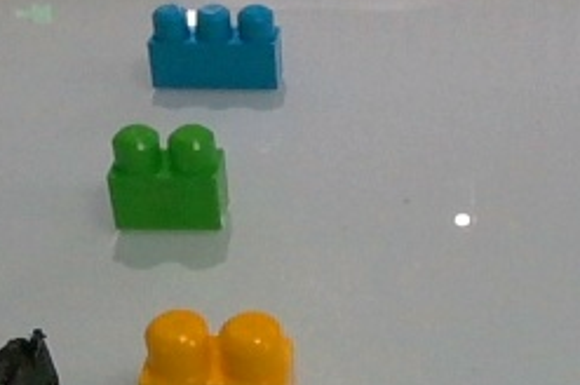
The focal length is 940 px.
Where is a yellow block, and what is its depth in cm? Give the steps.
Position in the image: (217, 376)
Edges: (139, 380), (292, 380)
Span in the image = 292 − 139 = 153 px
True span ≈ 6.5 cm
Depth = focal length × true span / span in the image = 940 × 6.5 / 153 = 39.9 cm
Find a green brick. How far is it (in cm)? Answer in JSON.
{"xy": [167, 181], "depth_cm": 53.4}
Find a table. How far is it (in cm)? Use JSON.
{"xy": [578, 139], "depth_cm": 63.8}
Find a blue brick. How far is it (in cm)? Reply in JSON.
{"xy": [217, 43], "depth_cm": 68.5}
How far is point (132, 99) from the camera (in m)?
0.706
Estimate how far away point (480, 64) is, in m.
0.742
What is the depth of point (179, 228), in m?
0.552
